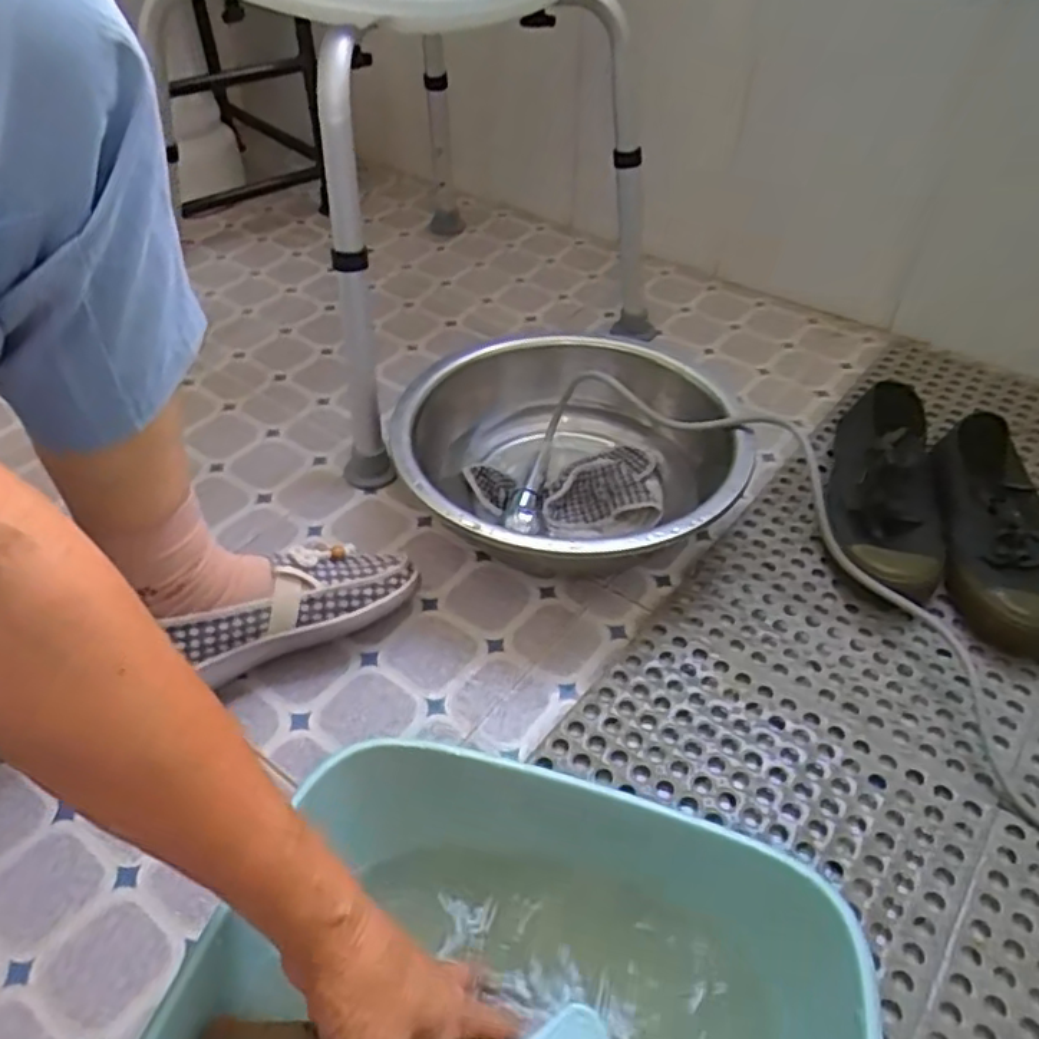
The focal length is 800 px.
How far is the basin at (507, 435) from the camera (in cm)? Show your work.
Opposite edges: (389, 453), (755, 453)
Real size across the line of sight ≈ 34.6 cm
Apparent size = 755 − 389 = 366 px
Distance = focal length × real size ÷ apparent size = 800 × 34.6 ÷ 366 = 75.6 cm
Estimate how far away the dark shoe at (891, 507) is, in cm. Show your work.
Opposite edges: (883, 381), (916, 603)
Real size across the line of sight ≈ 20.8 cm
Apparent size = √((916 − 883)² + (603 − 381)²) = 224 px
Distance = focal length × real size ÷ apparent size = 800 × 20.8 ÷ 224 = 74.3 cm
